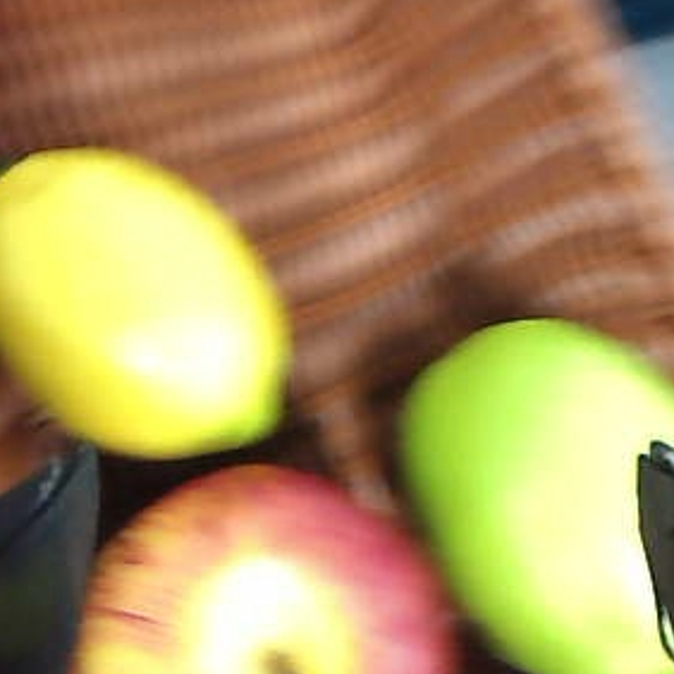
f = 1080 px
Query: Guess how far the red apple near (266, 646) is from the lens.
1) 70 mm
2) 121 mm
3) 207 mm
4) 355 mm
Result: 3)
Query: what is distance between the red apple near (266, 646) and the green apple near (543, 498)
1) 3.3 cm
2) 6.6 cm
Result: 2)
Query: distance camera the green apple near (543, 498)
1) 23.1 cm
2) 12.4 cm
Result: 1)
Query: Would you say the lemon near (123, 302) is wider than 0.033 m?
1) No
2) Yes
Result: 2)
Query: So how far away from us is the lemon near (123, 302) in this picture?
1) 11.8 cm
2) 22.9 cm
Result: 2)
